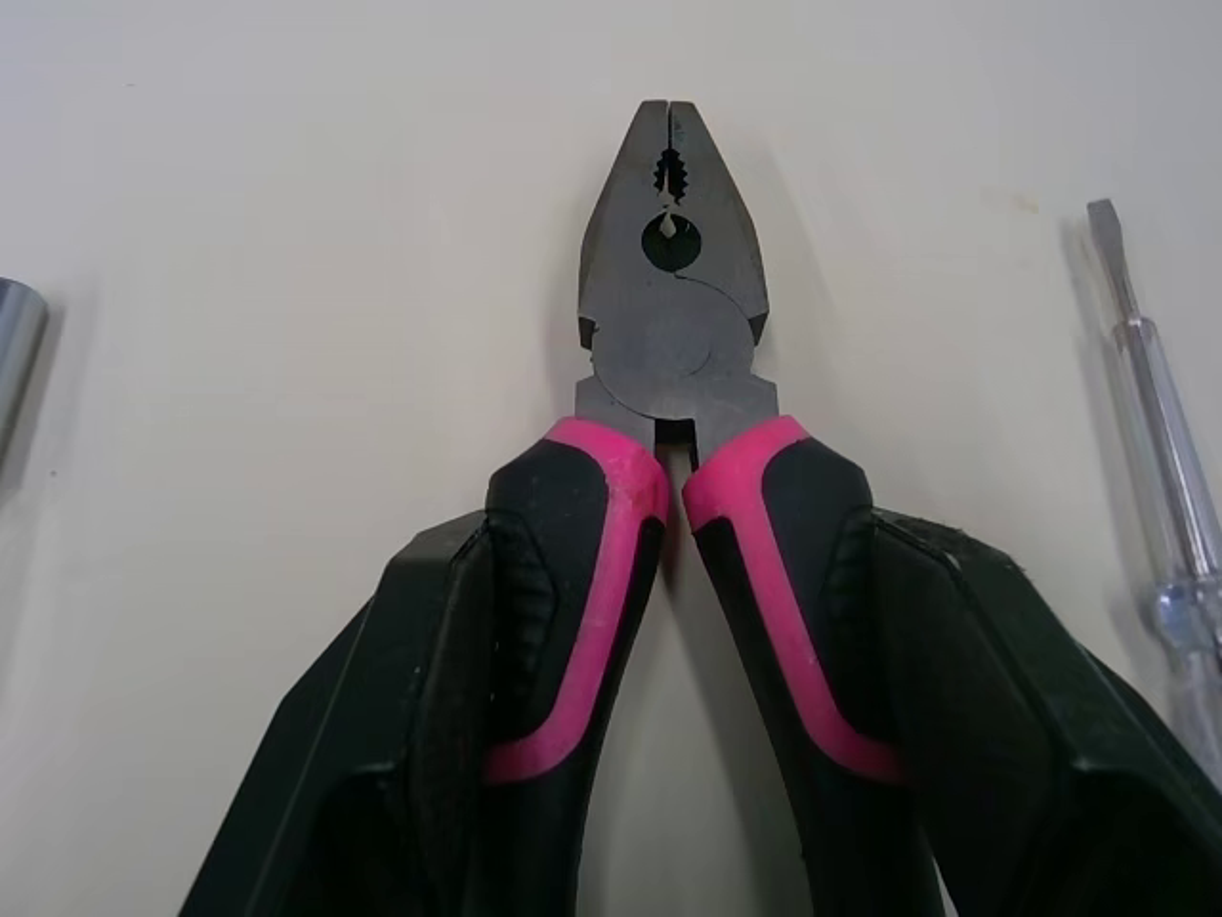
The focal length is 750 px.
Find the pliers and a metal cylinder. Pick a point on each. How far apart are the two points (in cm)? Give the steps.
Pliers: at (673, 287), depth ≈ 10.1 cm
Metal cylinder: at (16, 352), depth ≈ 11.3 cm
Offset across the image ≈ 10.0 cm
Depth offset = 11.3 − 10.1 = 1.2 cm
Total distance = √(offset across the image² + depth offset²) = √(10.0² + 1.2²) = 10.1 cm
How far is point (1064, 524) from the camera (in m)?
0.106
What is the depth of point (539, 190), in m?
0.132
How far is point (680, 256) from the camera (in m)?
0.105
